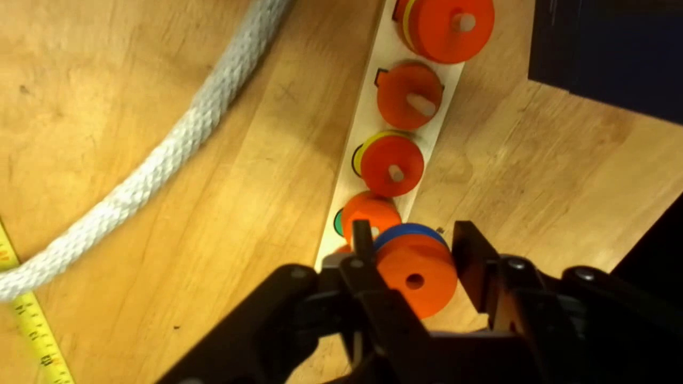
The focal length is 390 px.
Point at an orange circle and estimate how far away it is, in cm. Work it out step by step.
Location: (368, 207)
Opposite edges: (342, 226), (392, 202)
Size in pixels = sqrt((392 - 342)^2 + (226 - 202)^2) = 55 px
Physical size ≈ 3.4 cm
Depth = focal length * physical size / size in pixels = 390 * 3.4 / 55 = 24.1 cm
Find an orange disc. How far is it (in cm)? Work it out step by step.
Location: (392, 160)
Opposite edges: (360, 166), (423, 166)
Size in pixels = 423 - 360 = 63 px
Physical size ≈ 3.7 cm
Depth = focal length * physical size / size in pixels = 390 * 3.7 / 63 = 22.9 cm
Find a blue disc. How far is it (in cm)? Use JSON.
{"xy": [408, 228], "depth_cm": 17.1}
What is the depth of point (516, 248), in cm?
29.8
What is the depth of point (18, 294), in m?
0.253
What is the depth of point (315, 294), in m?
0.116
